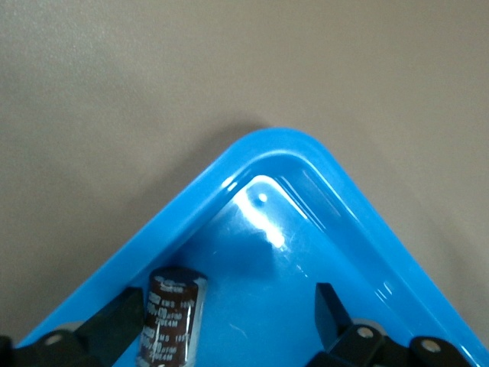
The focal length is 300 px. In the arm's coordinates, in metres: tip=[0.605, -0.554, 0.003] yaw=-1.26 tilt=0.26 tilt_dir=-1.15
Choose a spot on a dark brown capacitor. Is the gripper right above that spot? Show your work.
Dark brown capacitor: pixel (172, 317)
Where the gripper would land: (225, 292)
Offset right in the image ≈ -0.031 m
Offset up in the image ≈ 0.003 m
Image right, in the arm's axes = (cos(yaw), sin(yaw)) = (cos(-1.26), sin(-1.26)) = (0.306, -0.952)
Image up, in the arm's axes = (-sin(yaw), cos(yaw)) = (0.952, 0.306)
Move = offset right × image right + offset up × image up = -0.031 × (0.306, -0.952) + 0.003 × (0.952, 0.306) = (-0.007, 0.030) m
New position = tip + move = (0.605, -0.554) + (-0.007, 0.030) = (0.598, -0.524) m
Distance to move = √((-0.007)² + 0.030²) = 0.031 m
Lined up (within 0.02 m)? 0.031 ≥ 0.02, so no
